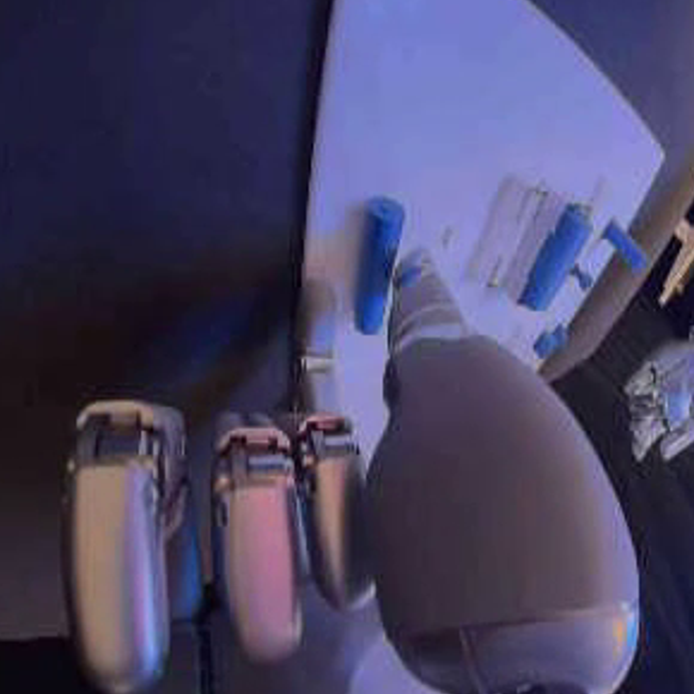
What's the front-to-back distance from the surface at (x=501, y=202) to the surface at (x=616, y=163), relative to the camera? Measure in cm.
2.9
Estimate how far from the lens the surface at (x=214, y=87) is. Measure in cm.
8.2
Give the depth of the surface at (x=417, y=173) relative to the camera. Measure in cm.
12.9
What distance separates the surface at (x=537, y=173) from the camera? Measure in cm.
16.1
